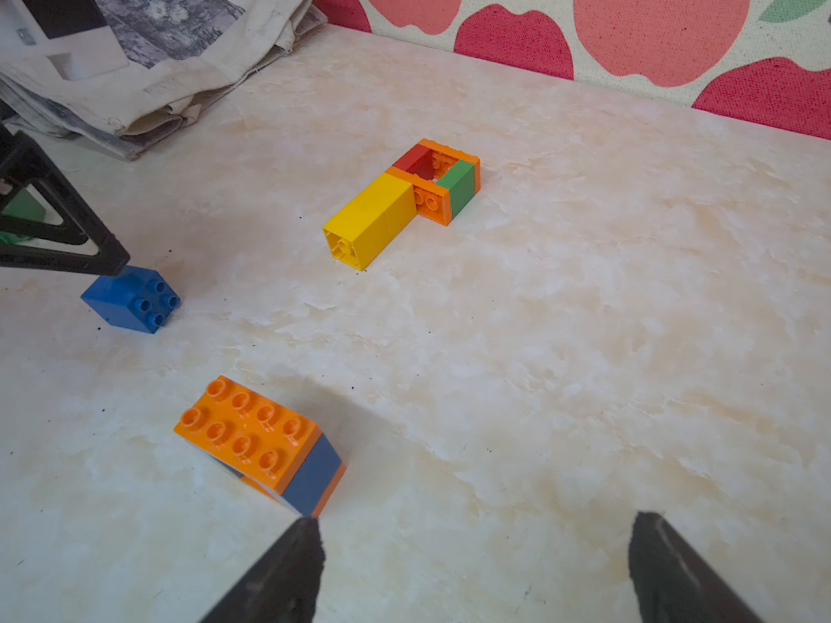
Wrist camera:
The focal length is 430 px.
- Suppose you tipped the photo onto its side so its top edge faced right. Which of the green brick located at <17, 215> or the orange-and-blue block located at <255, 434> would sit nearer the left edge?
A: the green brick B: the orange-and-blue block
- B
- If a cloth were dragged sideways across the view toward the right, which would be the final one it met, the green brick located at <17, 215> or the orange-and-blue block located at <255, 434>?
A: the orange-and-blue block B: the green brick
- A
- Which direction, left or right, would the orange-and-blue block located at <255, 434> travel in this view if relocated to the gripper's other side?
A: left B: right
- B
